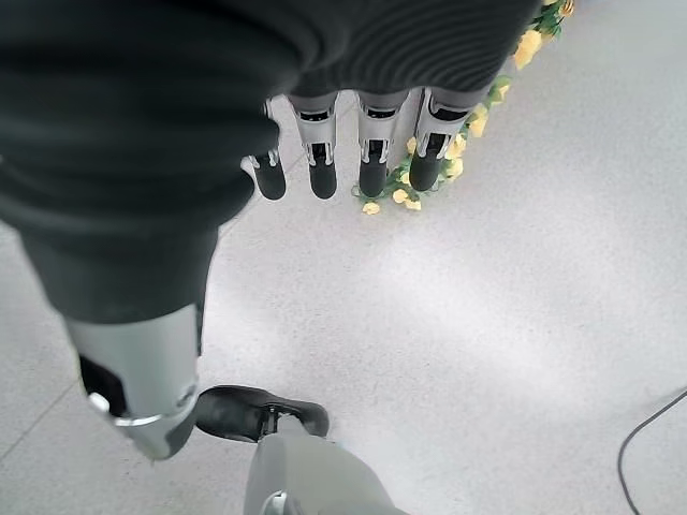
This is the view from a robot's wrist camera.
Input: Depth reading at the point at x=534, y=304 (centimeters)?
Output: 54.8cm
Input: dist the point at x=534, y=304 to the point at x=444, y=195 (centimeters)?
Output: 22.9cm
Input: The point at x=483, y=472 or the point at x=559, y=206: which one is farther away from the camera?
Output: the point at x=559, y=206
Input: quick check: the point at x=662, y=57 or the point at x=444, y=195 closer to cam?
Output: the point at x=444, y=195
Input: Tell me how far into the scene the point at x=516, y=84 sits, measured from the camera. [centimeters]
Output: 65.7cm
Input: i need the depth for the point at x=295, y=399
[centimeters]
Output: 49.8cm
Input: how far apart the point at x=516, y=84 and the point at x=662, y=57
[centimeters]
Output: 34.7cm
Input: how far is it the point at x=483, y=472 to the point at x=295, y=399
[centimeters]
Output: 28.7cm
